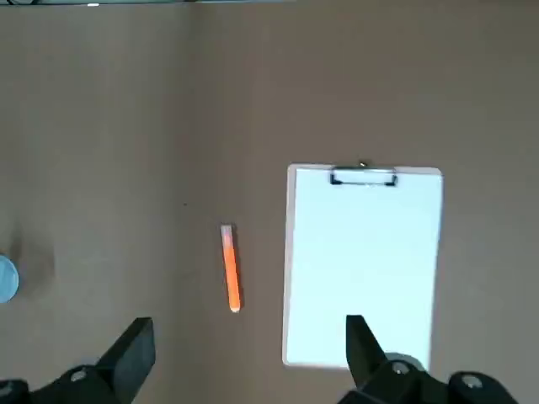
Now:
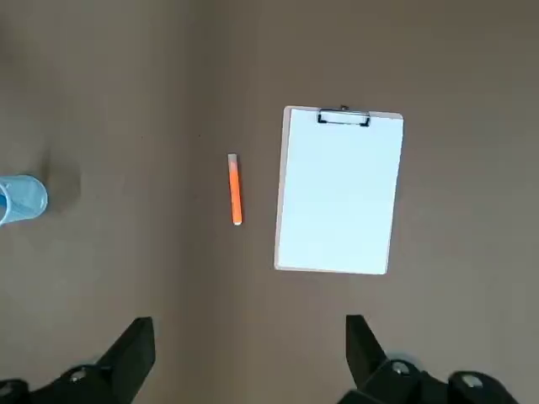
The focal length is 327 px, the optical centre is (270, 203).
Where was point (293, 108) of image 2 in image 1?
[299, 168]
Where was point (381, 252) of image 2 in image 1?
[421, 344]
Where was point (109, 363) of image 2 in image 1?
on the gripper
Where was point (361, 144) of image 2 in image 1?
[388, 207]
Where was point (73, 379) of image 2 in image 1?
on the gripper
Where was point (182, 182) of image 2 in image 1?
[168, 259]
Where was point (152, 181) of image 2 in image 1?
[133, 259]
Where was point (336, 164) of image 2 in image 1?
[356, 234]
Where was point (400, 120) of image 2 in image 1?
[437, 176]
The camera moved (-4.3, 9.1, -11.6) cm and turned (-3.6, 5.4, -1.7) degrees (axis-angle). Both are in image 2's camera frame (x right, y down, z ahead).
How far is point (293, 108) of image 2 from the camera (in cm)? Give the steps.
Match in image 1: (299, 168)
Lens distortion: small
With the camera's turn undone = (299, 168) rotated by (3.6, -5.4, 1.7) degrees = (270, 148)
Shift in y = 148 - 108 = 40 px
Pixels from centre = 148 - 203 = -55 px
Depth = (focal length × move down - pixels from centre × move ahead) / shift = (327 × 9.1 - (-55) × (-11.6)) / 40 = (2975.7 - 638) / 40 = 2337.7 / 40 = 58.4 cm
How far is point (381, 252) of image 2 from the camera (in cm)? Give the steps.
Match in image 1: (421, 344)
Lens distortion: small
With the camera's turn undone = (421, 344) rotated by (3.6, -5.4, 1.7) degrees = (378, 319)
Shift in y = 319 - 252 = 67 px
Pixels from centre = 319 - 203 = 116 px
Depth = (focal length × move down - pixels from centre × move ahead) / shift = (327 × 9.1 - 116 × (-11.6)) / 67 = (2975.7 - (-1345.6)) / 67 = 4321.3 / 67 = 64.5 cm
